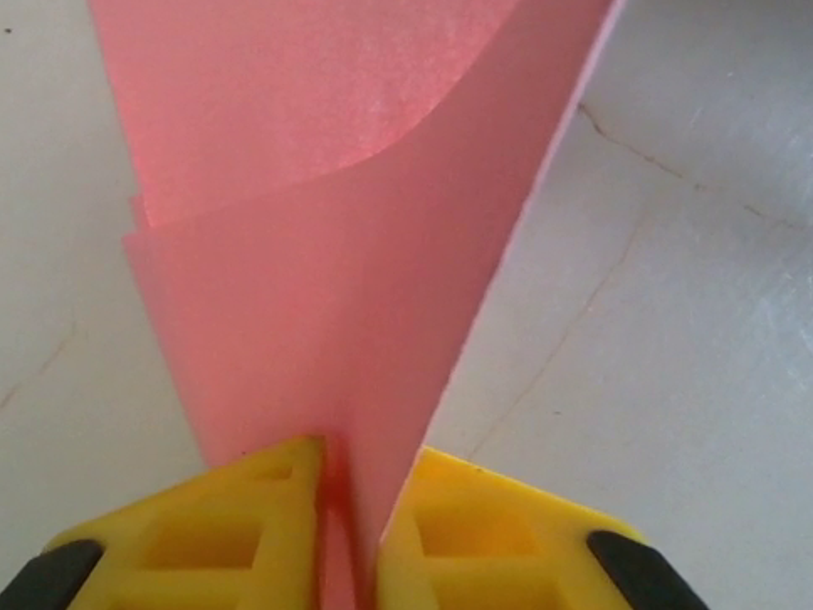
<question>The folded pink paper at pixel (350, 73) is the target. How far do I shift sideways and vertically to align? Roughly is fine. Spell it out.</question>
<answer>right: zero inches / up: two inches</answer>
<question>I'd like the distance from the camera to the folded pink paper at pixel (350, 73). Roughly is fine. Spell it out.</question>
<answer>four inches</answer>
